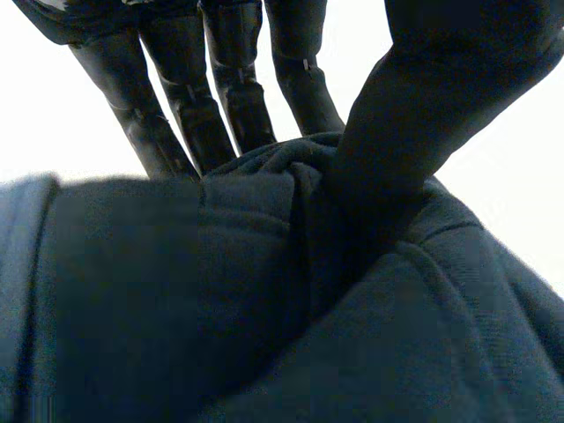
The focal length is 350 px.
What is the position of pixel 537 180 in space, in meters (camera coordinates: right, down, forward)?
(0.609, -0.082, 0.821)

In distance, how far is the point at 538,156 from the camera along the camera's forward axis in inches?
32.06

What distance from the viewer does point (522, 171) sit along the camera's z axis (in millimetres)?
820

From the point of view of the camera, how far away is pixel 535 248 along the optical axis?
776mm

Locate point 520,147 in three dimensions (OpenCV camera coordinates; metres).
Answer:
(0.563, -0.159, 0.812)

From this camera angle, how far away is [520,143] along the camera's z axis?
2.660 feet

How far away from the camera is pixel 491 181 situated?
0.814 meters

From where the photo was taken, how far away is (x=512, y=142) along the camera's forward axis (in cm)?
81.1

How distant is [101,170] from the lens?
0.567m

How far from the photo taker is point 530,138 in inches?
31.81

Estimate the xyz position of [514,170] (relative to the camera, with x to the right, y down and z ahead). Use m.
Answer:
(0.554, -0.105, 0.821)

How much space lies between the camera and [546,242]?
783mm
